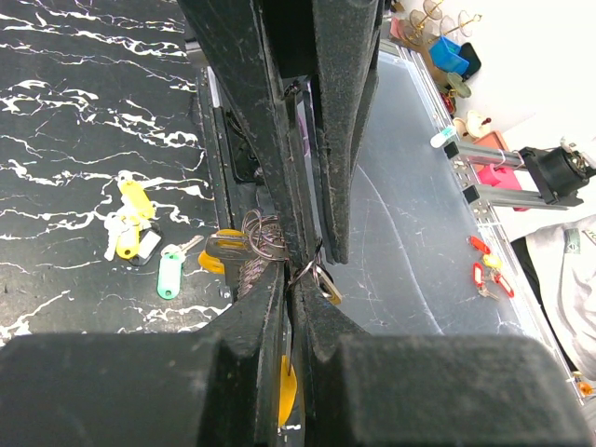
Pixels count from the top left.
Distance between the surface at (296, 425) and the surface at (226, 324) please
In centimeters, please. ~35.4 cm
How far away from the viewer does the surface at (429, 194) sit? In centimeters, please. ~68.2 cm
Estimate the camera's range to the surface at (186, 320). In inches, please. ~14.8 in
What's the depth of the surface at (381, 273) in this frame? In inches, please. ~21.1 in
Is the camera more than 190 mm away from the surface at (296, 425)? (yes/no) Yes
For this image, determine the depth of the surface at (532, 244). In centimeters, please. ~97.9 cm
